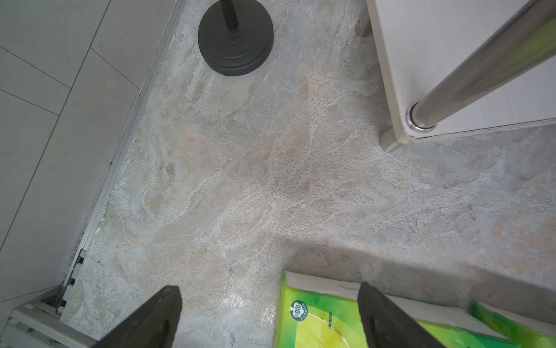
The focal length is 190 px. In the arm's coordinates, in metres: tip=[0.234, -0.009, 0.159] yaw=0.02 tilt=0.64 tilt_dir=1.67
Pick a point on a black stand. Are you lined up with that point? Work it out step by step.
Black stand: pixel (236, 30)
Where the gripper would land if lowered vertically: (277, 245)
Offset right in the image ≈ -0.055 m
Offset up in the image ≈ 0.273 m
Image right, in the arm's axes = (cos(yaw), sin(yaw)) = (cos(0.02), sin(0.02)) = (1.000, 0.020)
Image up, in the arm's axes = (-sin(yaw), cos(yaw)) = (-0.020, 1.000)
Move = offset right · image right + offset up · image up = -0.055 · (1.000, 0.020) + 0.273 · (-0.020, 1.000) = (-0.060, 0.272) m
New position = tip + move = (0.234, -0.009) + (-0.060, 0.272) = (0.174, 0.263) m
Distance to move = √((-0.060)² + 0.272²) = 0.279 m
Lined up (within 0.02 m)? 0.279 ≥ 0.02, so no
